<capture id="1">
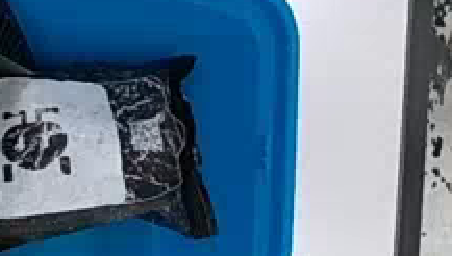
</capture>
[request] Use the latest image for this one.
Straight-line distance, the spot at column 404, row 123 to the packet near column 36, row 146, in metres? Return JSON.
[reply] {"result_m": 1.603}
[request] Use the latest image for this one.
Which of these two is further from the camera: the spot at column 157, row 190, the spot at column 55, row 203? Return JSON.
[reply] {"result": "spot at column 157, row 190"}
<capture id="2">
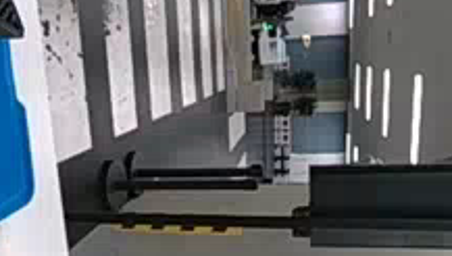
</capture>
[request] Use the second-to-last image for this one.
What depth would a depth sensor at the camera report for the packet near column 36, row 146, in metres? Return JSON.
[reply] {"result_m": 0.162}
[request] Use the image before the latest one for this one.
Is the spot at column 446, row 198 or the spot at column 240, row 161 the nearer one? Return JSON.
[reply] {"result": "spot at column 240, row 161"}
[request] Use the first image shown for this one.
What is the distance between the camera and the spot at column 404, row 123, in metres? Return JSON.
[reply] {"result_m": 1.614}
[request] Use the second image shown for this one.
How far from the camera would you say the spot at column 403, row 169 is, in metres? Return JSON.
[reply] {"result_m": 1.782}
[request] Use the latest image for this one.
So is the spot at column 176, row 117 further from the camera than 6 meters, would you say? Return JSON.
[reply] {"result": false}
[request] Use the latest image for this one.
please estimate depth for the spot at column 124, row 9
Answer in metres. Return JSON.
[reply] {"result_m": 2.978}
